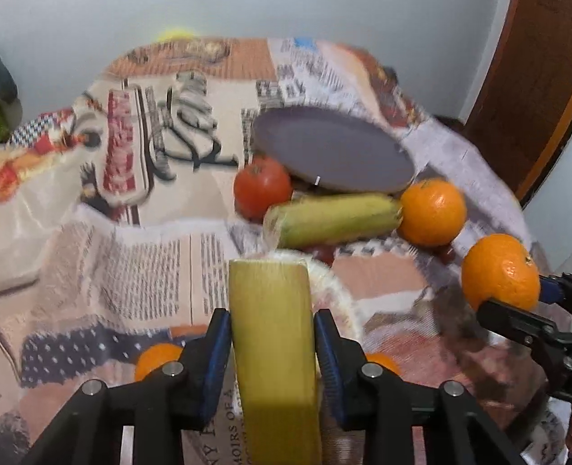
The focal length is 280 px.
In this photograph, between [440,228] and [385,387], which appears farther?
[440,228]

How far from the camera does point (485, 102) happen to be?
1.538 meters

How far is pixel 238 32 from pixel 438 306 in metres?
1.372

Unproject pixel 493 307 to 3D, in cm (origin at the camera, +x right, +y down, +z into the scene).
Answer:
(11.7, 4.0, 12.0)

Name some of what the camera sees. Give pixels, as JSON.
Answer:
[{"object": "wooden door", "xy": [545, 68]}]

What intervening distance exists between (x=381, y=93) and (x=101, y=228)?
500 mm

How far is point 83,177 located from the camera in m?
0.231

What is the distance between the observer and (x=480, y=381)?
0.137 metres

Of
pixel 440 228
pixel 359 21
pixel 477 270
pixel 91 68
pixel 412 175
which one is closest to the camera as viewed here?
pixel 477 270

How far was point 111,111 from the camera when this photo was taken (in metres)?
0.320

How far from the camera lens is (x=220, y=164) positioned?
26.9 cm

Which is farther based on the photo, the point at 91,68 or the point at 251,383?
the point at 91,68

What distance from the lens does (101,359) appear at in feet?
0.395

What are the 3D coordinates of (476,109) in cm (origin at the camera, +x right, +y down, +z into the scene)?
(150.0, -98.4, 164.9)

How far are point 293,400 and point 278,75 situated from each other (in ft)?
1.694

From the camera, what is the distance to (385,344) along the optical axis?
0.163 meters

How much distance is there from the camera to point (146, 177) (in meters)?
0.248

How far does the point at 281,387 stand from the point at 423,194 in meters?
0.197
